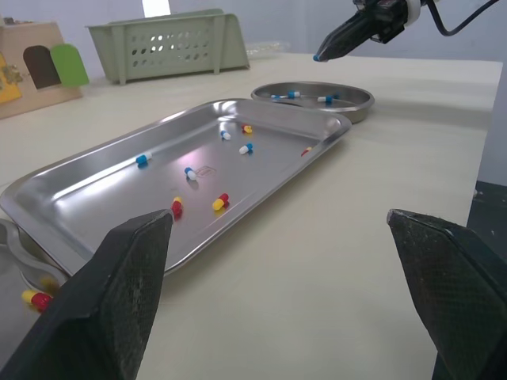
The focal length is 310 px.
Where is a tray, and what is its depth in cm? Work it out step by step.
Location: (67, 203)
Edge pixels: (41, 246), (348, 120)
Span in the image = √((348 − 41)² + (246 − 120)²) = 332 px
Actual span ≈ 29.0 cm
Depth = focal length × actual span / span in the image = 310 × 29.0 / 332 = 27.1 cm
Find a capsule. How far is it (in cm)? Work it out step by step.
Location: (223, 201)
Edge pixels: (213, 209), (227, 195)
Span in the image = √((227 − 213)² + (209 − 195)²) = 20 px
Actual span ≈ 1.7 cm
Depth = focal length × actual span / span in the image = 310 × 1.7 / 20 = 26.4 cm
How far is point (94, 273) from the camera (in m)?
0.062
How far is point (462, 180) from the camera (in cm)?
26.3
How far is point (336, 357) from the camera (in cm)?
14.5
